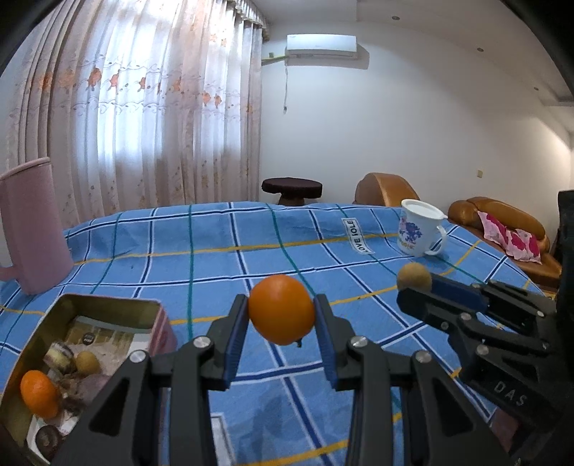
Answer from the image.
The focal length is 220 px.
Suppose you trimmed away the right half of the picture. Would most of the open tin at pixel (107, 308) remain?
yes
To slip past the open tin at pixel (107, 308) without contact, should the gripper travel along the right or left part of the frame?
right
